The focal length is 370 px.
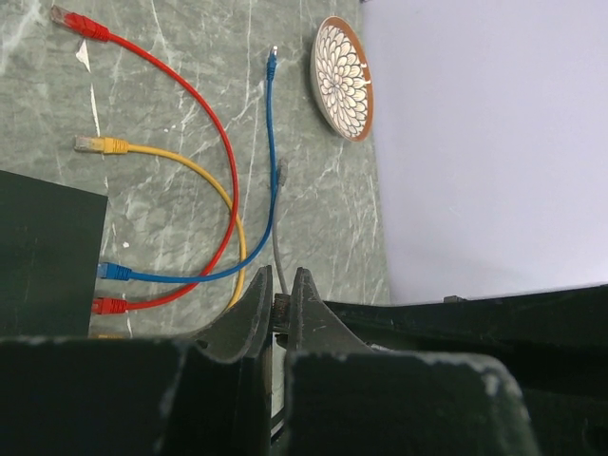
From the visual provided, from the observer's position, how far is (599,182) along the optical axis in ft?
2.07

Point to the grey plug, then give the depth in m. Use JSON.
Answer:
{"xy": [282, 172], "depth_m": 0.524}

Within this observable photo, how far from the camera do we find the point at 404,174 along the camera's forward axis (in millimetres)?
819

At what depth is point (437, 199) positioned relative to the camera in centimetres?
78.8

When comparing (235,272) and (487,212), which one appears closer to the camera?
(235,272)

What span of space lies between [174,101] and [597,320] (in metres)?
0.38

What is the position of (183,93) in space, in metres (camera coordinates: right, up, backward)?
(-0.125, 0.144, -0.389)

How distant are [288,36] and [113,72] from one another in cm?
30.7

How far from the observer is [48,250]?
0.841ft

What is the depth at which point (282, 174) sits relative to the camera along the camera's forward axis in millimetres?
524

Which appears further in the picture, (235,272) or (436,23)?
(436,23)

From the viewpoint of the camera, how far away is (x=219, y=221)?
42.3 centimetres

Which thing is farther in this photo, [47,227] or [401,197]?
[401,197]

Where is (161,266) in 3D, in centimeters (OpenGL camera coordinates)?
(-13.6, -3.5, -35.8)

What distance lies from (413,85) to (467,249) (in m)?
0.36

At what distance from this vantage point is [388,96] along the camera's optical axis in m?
0.81

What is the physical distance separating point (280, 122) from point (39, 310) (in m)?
0.38

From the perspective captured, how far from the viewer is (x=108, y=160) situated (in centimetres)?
32.0
